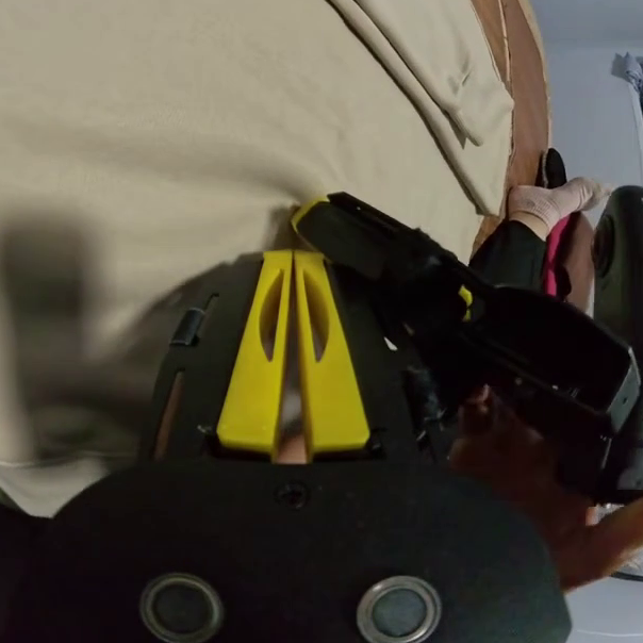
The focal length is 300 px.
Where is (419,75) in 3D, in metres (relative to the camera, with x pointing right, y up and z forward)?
(0.102, 0.228, 0.216)

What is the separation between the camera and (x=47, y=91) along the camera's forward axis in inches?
2.63

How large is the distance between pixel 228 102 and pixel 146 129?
4.8 cm

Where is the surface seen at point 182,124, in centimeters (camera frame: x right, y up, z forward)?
(-6.8, 9.4, 11.5)

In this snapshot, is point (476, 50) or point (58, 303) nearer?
point (58, 303)

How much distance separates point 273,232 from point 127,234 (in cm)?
8.3

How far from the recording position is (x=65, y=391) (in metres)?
0.12

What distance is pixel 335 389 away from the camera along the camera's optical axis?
0.255ft

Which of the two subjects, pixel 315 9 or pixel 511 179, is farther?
pixel 511 179

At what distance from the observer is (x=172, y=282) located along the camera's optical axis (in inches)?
5.50

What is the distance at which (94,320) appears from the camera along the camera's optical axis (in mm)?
118

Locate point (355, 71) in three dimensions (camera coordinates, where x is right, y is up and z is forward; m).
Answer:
(0.030, 0.186, 0.175)

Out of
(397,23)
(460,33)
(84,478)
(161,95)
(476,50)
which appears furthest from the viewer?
(476,50)

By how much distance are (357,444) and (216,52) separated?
18.6 cm

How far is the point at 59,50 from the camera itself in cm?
6.1

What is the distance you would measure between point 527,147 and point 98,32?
3.029ft

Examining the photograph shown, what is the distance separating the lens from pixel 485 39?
0.33 m

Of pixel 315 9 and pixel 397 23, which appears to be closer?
pixel 315 9

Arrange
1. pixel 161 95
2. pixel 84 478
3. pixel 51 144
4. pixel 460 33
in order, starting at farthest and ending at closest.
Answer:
pixel 460 33 > pixel 84 478 > pixel 161 95 > pixel 51 144

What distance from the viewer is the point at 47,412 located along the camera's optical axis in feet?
0.36

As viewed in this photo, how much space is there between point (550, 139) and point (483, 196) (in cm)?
113.5

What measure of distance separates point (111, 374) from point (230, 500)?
0.12 metres

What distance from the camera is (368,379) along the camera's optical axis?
80 millimetres
